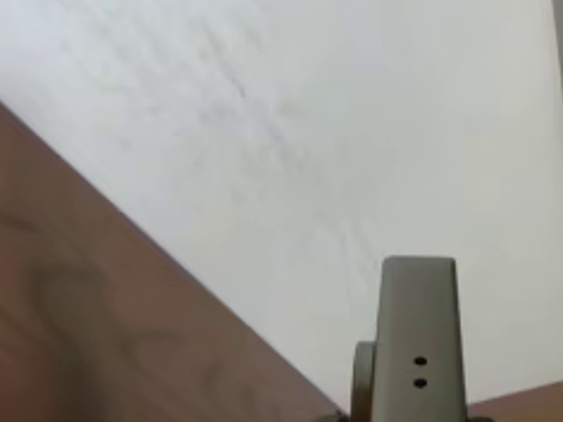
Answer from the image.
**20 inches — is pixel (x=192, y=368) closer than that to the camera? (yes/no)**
No

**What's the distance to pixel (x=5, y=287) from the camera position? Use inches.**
Somewhere near 19.4 inches.

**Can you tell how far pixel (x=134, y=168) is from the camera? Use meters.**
Looks like 0.608 meters.

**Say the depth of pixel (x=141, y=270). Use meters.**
It's roughly 0.661 meters from the lens.

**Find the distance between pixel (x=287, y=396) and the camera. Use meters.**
It's about 0.929 meters away.

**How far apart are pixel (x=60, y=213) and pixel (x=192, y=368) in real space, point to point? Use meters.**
Approximately 0.202 meters.

